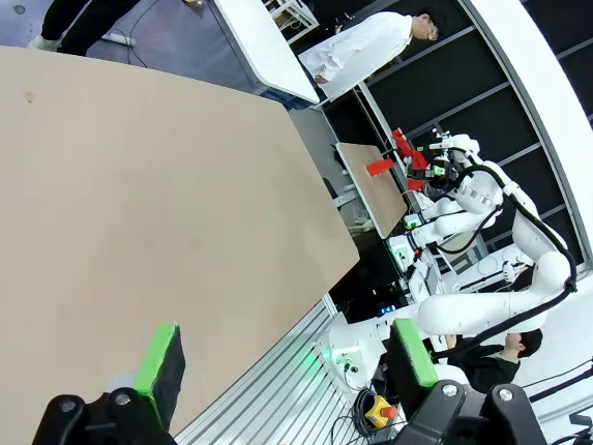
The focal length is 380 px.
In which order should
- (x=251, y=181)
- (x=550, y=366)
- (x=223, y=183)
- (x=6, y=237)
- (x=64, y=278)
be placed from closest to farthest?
(x=6, y=237) < (x=64, y=278) < (x=223, y=183) < (x=251, y=181) < (x=550, y=366)

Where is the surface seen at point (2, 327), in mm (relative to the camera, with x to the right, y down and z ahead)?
(-291, 103, 281)

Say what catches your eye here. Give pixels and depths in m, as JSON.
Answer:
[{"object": "big tan table", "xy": [113, 201], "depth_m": 0.481}]

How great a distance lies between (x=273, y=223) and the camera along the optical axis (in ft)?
2.770

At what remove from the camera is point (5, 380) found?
260 millimetres

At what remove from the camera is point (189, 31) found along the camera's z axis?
251.6 centimetres

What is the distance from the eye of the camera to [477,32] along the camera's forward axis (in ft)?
10.230

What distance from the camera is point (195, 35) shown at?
2554mm

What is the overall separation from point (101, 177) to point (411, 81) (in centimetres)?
361.9

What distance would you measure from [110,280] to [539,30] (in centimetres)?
402.7

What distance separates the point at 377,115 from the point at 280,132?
111.44 inches

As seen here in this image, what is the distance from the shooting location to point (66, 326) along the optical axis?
1.140 feet

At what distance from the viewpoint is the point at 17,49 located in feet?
1.330

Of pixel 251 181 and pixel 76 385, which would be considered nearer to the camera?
pixel 76 385

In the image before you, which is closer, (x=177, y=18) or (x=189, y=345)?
(x=189, y=345)

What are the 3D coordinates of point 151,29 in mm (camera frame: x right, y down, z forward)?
(-934, -1261, 2102)

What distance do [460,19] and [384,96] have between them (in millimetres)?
1164

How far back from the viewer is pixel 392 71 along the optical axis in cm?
354.9
